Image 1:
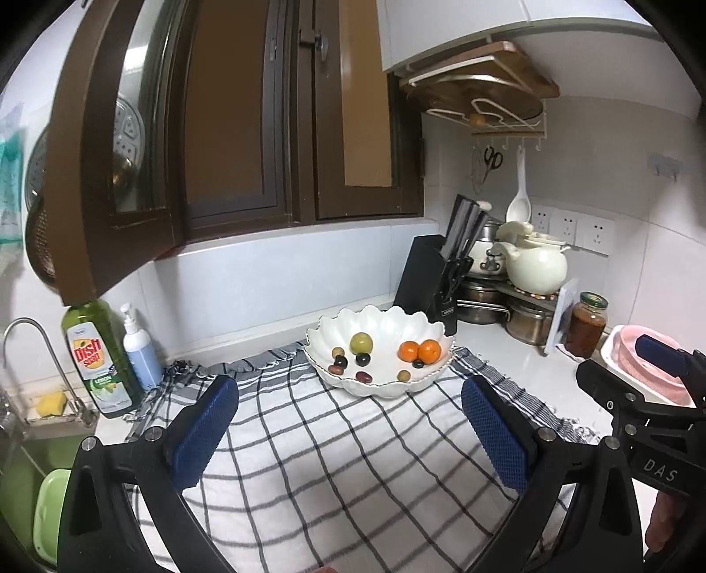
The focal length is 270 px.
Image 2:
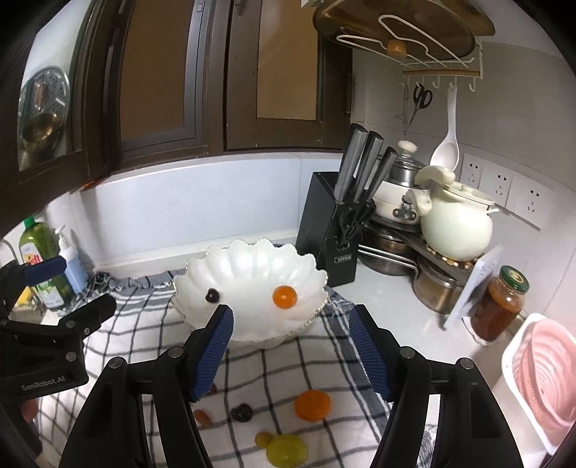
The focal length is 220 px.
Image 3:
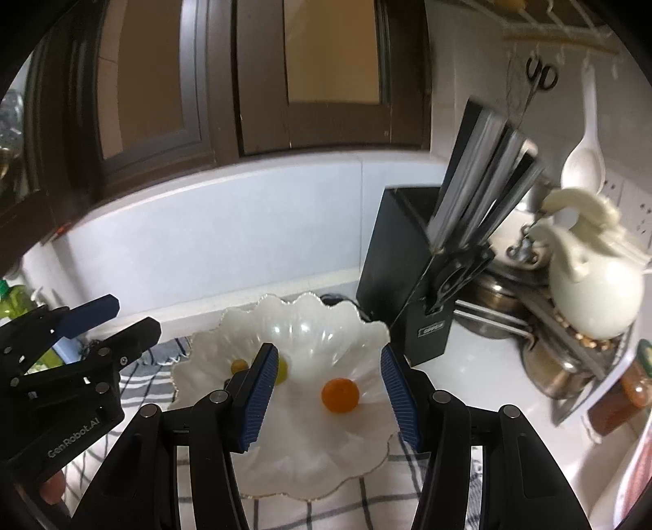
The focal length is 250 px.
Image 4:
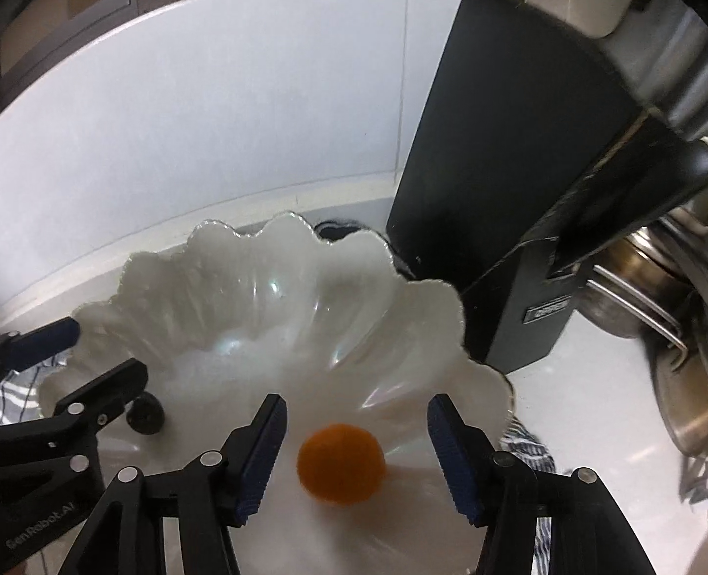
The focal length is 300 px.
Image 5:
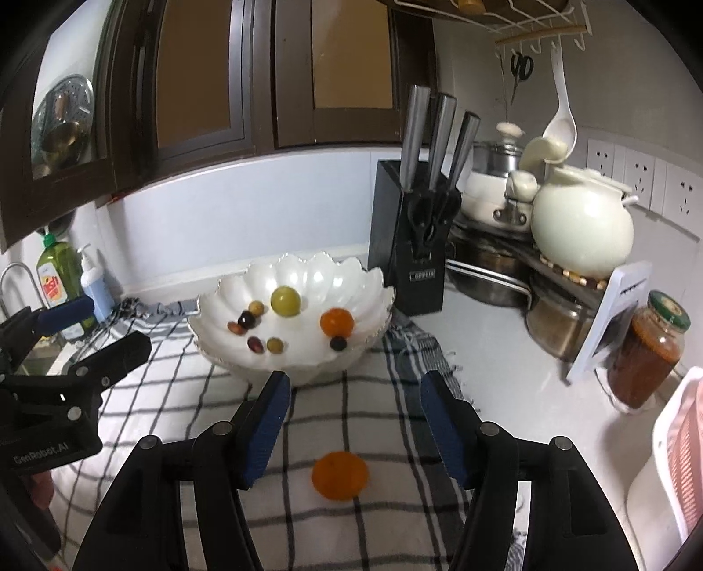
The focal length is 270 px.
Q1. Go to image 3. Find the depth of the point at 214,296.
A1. 39.3 cm

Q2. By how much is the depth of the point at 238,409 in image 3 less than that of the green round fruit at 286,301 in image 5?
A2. 32.9 cm

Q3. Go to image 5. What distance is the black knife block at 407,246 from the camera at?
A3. 37.3 cm

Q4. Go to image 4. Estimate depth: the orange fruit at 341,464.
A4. 12.9 cm

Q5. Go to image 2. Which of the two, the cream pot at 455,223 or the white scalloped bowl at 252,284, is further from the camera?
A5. the white scalloped bowl

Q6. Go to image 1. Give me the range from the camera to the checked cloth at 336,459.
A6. 32.7 cm

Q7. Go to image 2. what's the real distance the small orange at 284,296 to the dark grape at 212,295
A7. 13.8 cm

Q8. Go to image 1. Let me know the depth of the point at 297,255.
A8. 56.8 cm

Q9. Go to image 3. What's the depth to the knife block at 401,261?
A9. 26.2 cm

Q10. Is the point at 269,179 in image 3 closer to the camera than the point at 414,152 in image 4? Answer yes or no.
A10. no

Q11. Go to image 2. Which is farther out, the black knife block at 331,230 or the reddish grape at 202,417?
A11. the black knife block

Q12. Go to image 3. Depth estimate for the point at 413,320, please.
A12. 29.0 cm

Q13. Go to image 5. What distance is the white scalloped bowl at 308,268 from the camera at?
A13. 46.7 cm

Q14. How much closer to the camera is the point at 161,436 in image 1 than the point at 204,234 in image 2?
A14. 44.8 cm

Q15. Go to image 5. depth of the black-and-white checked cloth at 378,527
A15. 16.5 cm

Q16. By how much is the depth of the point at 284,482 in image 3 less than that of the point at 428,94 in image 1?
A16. 27.4 cm

